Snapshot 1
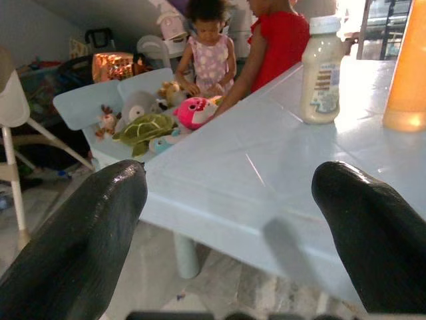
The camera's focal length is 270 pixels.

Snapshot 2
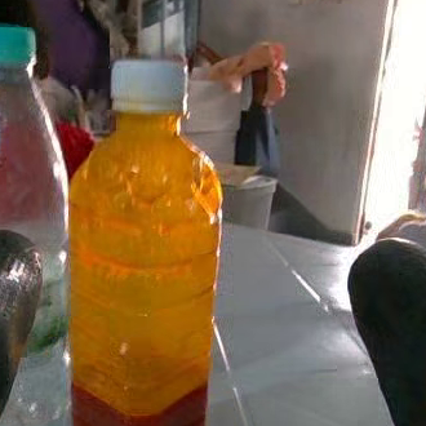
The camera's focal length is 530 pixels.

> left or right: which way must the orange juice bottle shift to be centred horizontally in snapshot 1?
left
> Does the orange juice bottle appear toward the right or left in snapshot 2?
left
